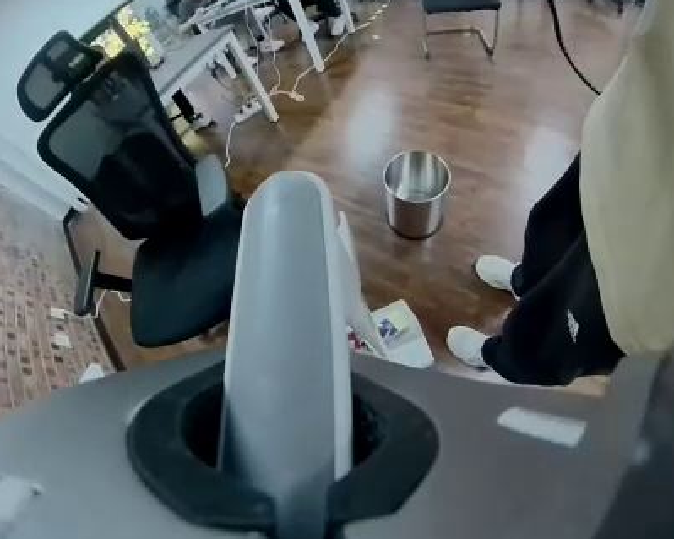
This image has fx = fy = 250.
- how much further is pixel (318, 19) than pixel (490, 323) from the cam
[meters]
- Approx. 0.94 m
- how much further is pixel (247, 125) than pixel (394, 328) from the cam
[meters]
- Approx. 0.68 m
- how much further is pixel (83, 206) than pixel (277, 127) from the cam
[meters]
- Approx. 0.34 m
- Range to pixel (115, 193) in meters?
- Approx. 0.64 m
- How far does pixel (277, 127) sit from pixel (394, 328) in meters?
- Approx. 1.47 m
- In the actual world, pixel (115, 193) is how far from pixel (83, 206) in meters?
- Approx. 2.45 m
- Estimate, in the real 3D scene, the distance from pixel (247, 125) to pixel (490, 323). [meters]
- Approx. 1.94 m
